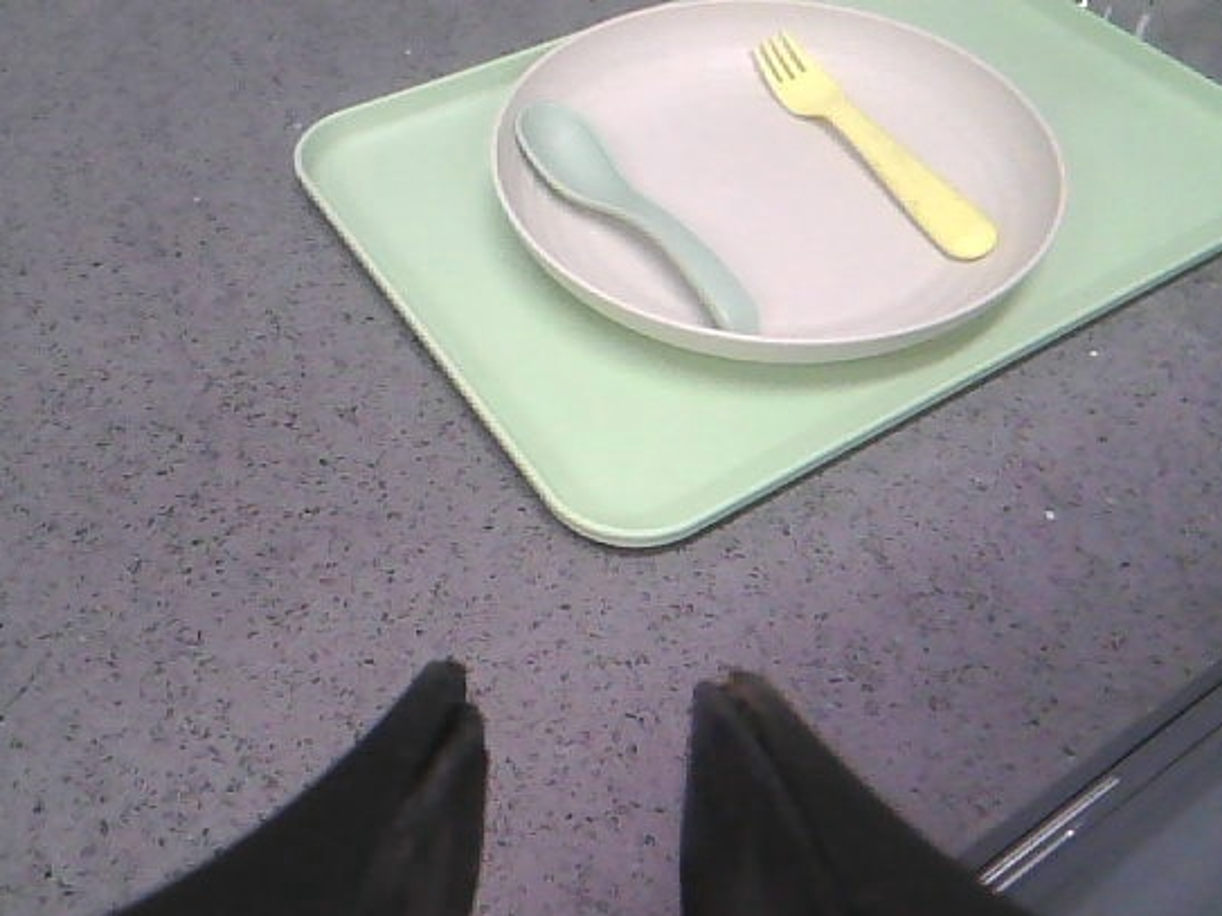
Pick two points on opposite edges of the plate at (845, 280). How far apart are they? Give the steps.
True size ≈ 21.9 cm
Opposite edges: (493, 182), (1065, 182)
Size in pixels = 1065 - 493 = 572 px
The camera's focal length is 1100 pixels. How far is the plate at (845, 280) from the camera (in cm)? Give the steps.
Distance = focal length * true size / size in pixels = 1100 * 21.9 / 572 = 42.1 cm
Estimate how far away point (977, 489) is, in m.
0.371
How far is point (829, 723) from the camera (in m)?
0.317
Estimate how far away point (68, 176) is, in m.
0.475
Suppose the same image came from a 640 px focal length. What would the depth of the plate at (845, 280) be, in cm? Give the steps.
Distance = focal length * true size / size in pixels = 640 * 21.9 / 572 = 24.5 cm
